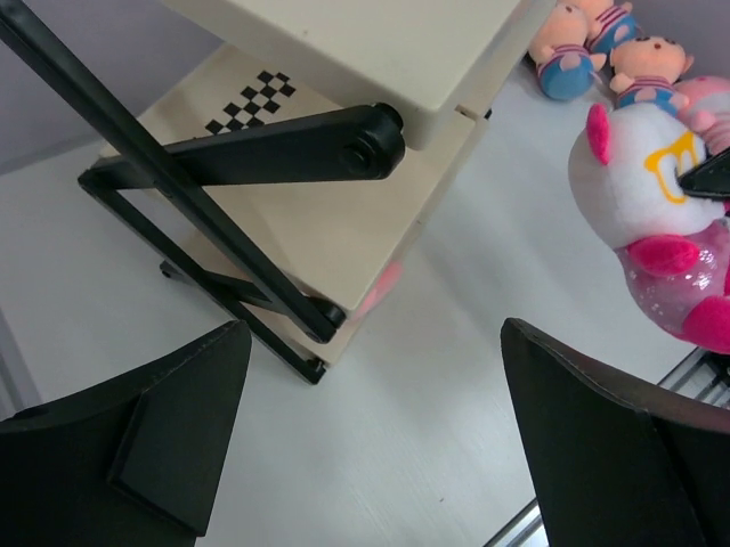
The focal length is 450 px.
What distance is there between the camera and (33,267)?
546 millimetres

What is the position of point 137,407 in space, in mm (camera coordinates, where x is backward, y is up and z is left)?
(-81, -25, 43)

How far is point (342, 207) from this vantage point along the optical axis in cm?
37.0

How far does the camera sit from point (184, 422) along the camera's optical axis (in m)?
0.100

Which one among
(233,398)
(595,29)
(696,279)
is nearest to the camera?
(233,398)

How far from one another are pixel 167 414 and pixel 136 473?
0.014m

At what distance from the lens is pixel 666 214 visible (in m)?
0.301

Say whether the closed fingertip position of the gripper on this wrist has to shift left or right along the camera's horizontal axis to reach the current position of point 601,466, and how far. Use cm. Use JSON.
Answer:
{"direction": "right", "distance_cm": 4.2}

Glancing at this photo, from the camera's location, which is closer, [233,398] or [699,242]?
[233,398]

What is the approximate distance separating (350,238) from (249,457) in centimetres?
29.8

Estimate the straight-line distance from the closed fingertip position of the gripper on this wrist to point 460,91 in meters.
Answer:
0.094

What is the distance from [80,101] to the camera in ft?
0.717

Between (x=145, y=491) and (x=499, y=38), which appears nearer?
(x=145, y=491)

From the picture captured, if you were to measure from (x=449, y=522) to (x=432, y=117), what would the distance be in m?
0.487

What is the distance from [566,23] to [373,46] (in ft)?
2.416

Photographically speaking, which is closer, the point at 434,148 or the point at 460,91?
the point at 460,91

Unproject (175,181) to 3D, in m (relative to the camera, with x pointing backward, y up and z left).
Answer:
(-0.247, 0.051, 0.109)

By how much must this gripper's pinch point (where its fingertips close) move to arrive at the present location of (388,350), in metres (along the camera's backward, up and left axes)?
(-0.418, -0.078, -0.021)

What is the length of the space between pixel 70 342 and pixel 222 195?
1.041ft

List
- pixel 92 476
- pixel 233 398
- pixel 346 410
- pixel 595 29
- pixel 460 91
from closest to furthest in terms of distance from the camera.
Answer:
1. pixel 92 476
2. pixel 233 398
3. pixel 460 91
4. pixel 346 410
5. pixel 595 29

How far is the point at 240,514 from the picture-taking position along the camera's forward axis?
47.6 cm

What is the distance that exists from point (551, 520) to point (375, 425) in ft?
1.450

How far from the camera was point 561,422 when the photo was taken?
0.330 feet

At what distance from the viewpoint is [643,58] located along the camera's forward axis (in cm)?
74.0

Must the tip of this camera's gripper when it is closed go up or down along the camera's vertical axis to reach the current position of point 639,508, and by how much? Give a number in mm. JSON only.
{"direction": "down", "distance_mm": 19}

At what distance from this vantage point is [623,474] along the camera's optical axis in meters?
0.075

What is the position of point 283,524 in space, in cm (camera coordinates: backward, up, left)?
(-47.8, -27.2, 9.5)
